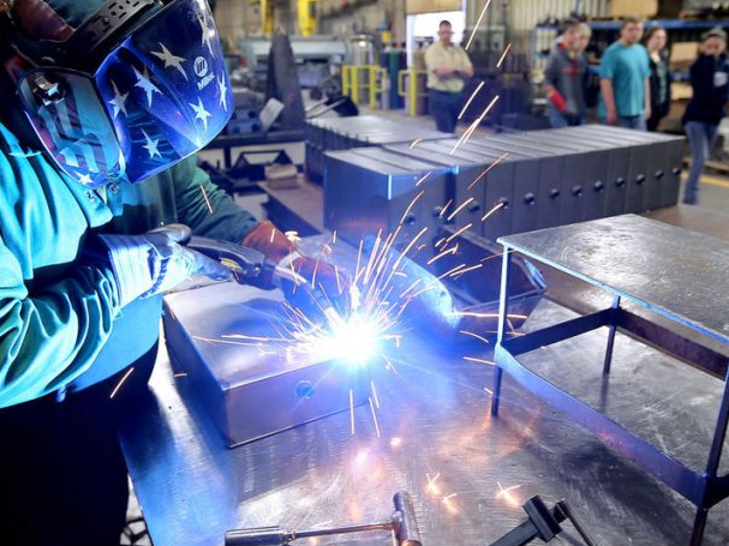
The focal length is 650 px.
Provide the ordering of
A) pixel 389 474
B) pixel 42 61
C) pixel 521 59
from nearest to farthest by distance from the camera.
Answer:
pixel 42 61 < pixel 389 474 < pixel 521 59

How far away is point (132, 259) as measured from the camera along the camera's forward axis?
1.23 meters

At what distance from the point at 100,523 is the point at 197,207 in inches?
32.1

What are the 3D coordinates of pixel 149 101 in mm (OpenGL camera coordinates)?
(-358, 287, -1135)

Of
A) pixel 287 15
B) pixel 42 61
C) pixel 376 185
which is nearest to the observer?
pixel 42 61

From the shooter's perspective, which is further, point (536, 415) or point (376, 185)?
point (376, 185)

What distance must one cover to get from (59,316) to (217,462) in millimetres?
422

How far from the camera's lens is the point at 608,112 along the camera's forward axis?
19.2 ft

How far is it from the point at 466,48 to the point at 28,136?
1121cm

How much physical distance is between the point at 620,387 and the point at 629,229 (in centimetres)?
41

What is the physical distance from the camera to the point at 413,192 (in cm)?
208

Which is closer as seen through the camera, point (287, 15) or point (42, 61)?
point (42, 61)

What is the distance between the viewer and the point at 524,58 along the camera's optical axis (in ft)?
37.4

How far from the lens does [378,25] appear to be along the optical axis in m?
15.0

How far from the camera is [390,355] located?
1717 millimetres

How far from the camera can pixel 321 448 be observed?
1.33 metres

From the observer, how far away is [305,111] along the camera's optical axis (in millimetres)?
5038

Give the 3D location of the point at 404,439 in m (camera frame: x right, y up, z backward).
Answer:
(0.09, -0.35, -1.36)

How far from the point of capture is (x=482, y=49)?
11892 mm

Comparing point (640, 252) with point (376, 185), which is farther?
point (376, 185)

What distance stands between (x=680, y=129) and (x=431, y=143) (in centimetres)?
692

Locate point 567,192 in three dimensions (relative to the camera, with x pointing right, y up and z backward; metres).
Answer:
(0.80, 0.31, -2.52)

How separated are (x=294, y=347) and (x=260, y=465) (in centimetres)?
26
